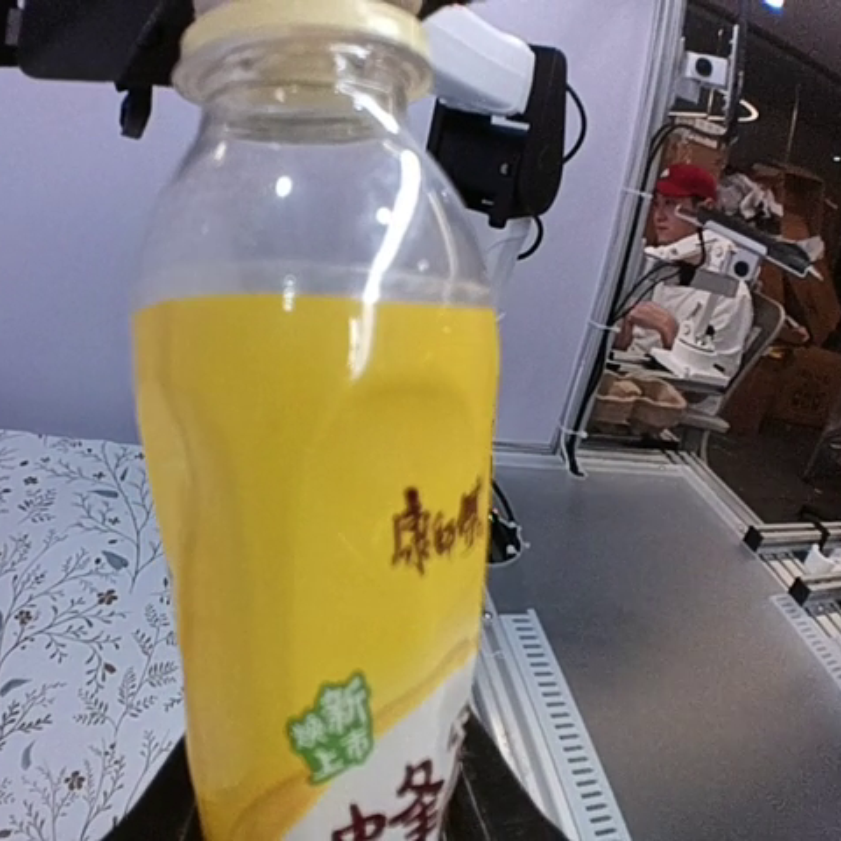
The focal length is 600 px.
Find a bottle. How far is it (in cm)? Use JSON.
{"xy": [316, 332], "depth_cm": 4.6}
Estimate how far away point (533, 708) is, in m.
0.416
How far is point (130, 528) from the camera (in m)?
0.564
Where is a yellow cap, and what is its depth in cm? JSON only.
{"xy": [391, 30], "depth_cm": 5.3}
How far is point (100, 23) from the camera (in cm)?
9.0
